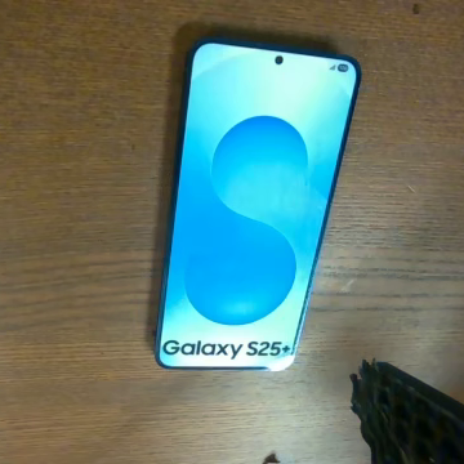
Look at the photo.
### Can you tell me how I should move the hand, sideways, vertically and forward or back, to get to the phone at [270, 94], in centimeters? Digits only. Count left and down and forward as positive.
(-4.2, -4.7, 11.4)

